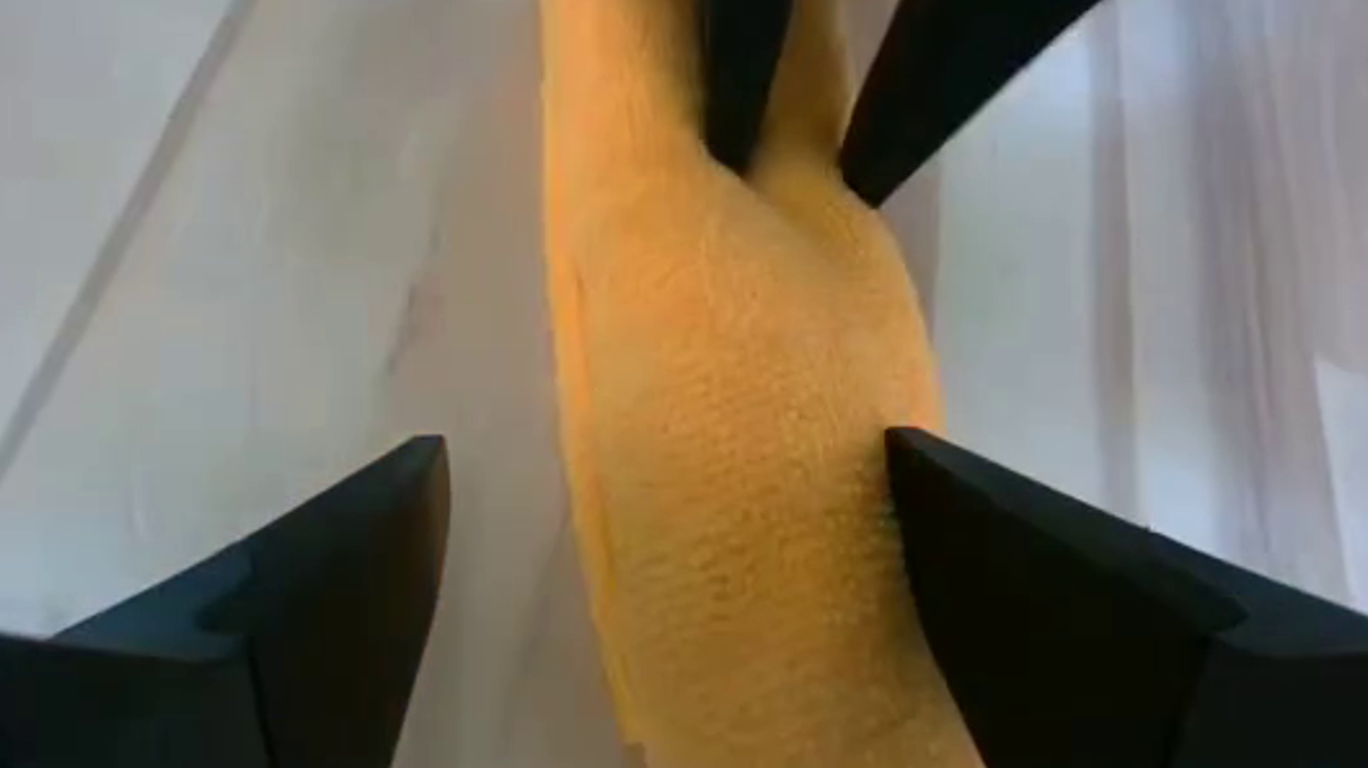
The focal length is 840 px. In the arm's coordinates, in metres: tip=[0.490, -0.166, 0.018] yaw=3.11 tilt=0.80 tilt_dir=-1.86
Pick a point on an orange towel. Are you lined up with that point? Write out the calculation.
Orange towel: at (743, 355)
Where the gripper would land if lowered vertically: (658, 470)
Error right in the image ≈ 0.011 m
Error up in the image ≈ 0.015 m
Image right, in the arm's axes = (cos(yaw), sin(yaw)) = (cos(3.11), sin(3.11)) = (-1.000, 0.032)
Image up, in the arm's axes = (-sin(yaw), cos(yaw)) = (-0.032, -1.000)
Move = error right · image right + error up · image up = 0.011 · (-1.000, 0.032) + 0.015 · (-0.032, -1.000) = (-0.011, -0.015) m
Target = tip + move = (0.490, -0.166) + (-0.011, -0.015) = (0.479, -0.181) m
Distance to move = √((-0.011)² + (-0.015)²) = 0.019 m
Lined up (within 0.02 m)? 0.019 < 0.02, so yes
